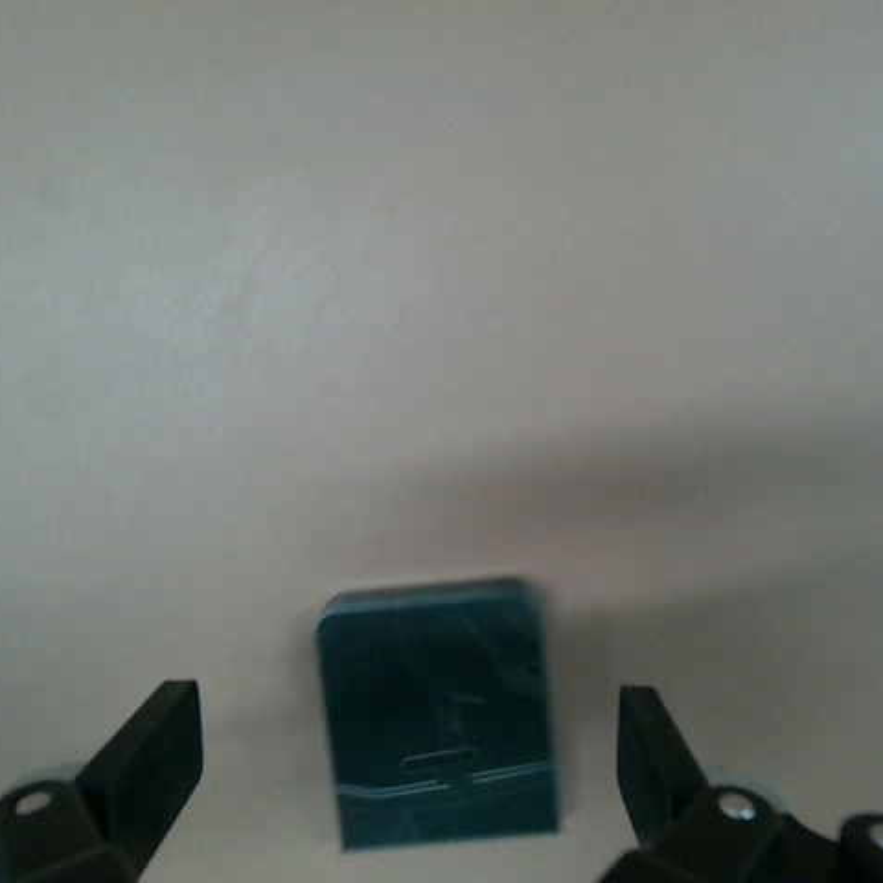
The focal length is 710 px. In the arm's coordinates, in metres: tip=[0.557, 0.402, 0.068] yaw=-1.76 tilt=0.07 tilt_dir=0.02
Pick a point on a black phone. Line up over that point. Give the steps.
Black phone: at (440, 710)
Spot straight below the gripper: (429, 627)
Offset right in the image ≈ 0.003 m
Offset up in the image ≈ -0.028 m
Image right, in the arm's axes = (cos(yaw), sin(yaw)) = (cos(-1.76), sin(-1.76)) = (-0.188, -0.982)
Image up, in the arm's axes = (-sin(yaw), cos(yaw)) = (0.982, -0.188)
Move = offset right × image right + offset up × image up = 0.003 × (-0.188, -0.982) + (-0.028) × (0.982, -0.188) = (-0.028, 0.002) m
Goal = tip + move = (0.557, 0.402) + (-0.028, 0.002) = (0.529, 0.404) m
Distance to move = √((-0.028)² + 0.002²) = 0.028 m
Lined up to begin with (within 0.02 m)? 0.028 ≥ 0.02, so no
